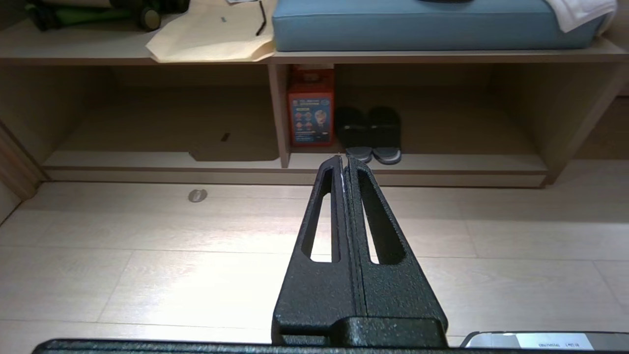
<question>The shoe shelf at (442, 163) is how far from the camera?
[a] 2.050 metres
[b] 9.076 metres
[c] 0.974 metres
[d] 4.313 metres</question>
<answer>c</answer>
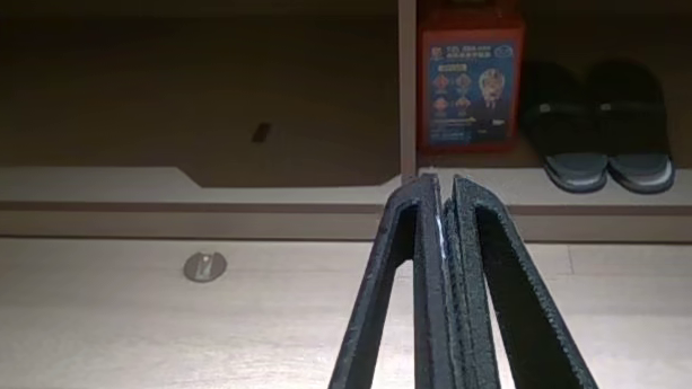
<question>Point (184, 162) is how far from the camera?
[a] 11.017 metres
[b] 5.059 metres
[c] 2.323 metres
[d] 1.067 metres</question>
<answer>d</answer>
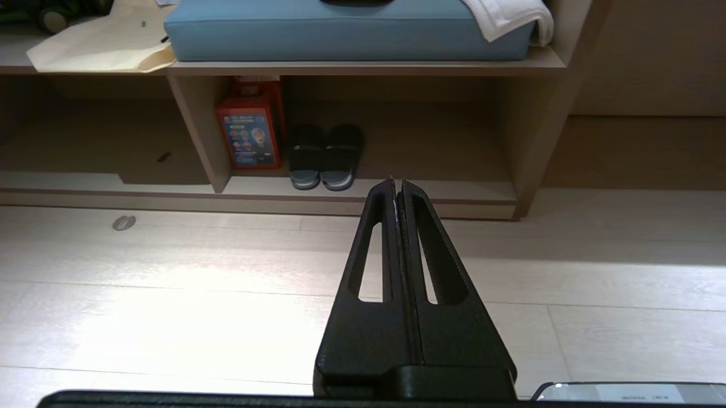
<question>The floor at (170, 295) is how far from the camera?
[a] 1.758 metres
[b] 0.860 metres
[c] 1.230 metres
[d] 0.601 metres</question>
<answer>b</answer>
